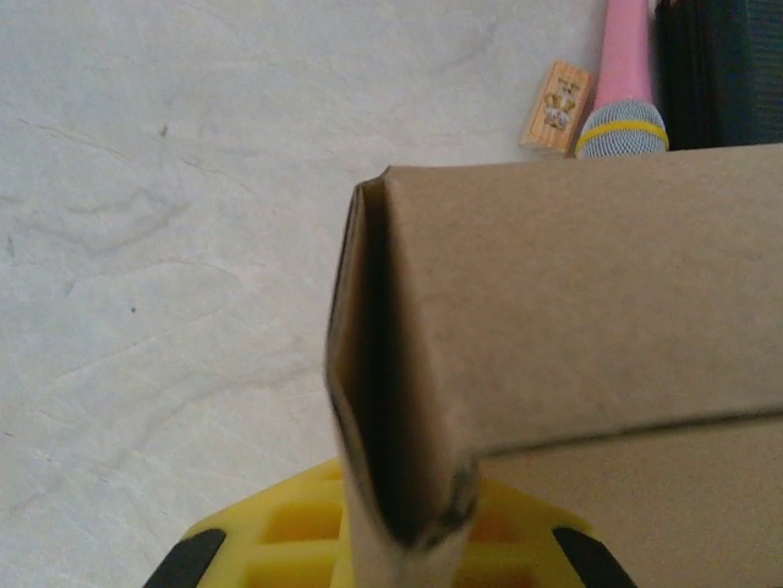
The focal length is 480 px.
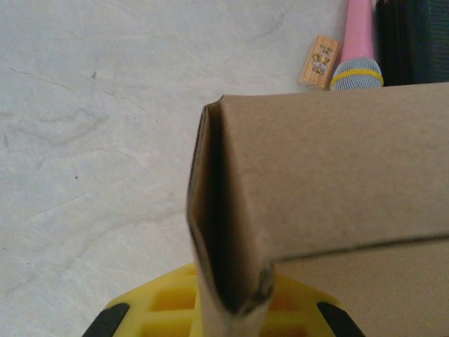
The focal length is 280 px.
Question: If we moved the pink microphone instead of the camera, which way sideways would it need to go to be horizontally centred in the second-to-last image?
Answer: Left

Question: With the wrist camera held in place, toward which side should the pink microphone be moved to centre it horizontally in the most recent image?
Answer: Left

